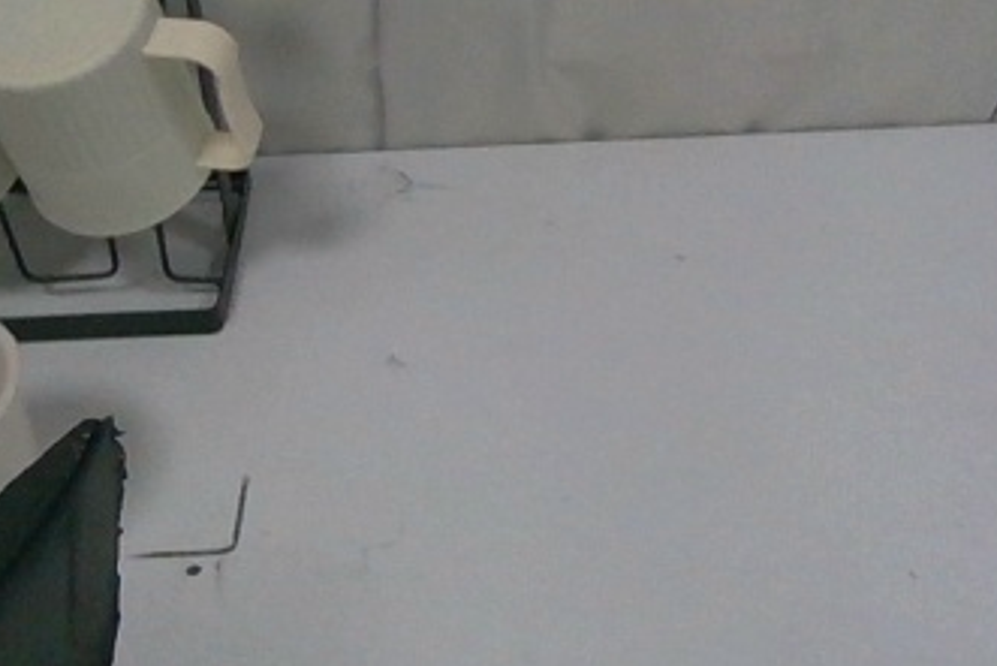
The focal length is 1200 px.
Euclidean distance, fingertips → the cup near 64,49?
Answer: Approx. 36.0 cm.
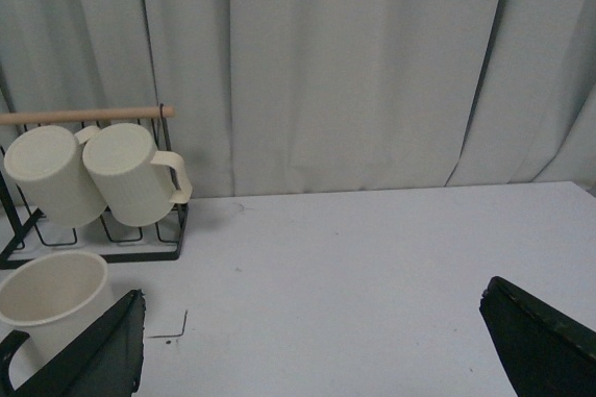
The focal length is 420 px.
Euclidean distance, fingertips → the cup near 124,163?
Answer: Approx. 35.7 cm.
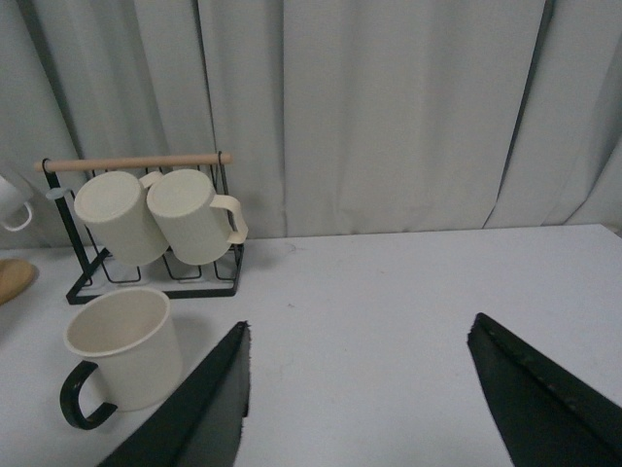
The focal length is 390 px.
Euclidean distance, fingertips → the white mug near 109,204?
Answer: Approx. 39.9 cm.
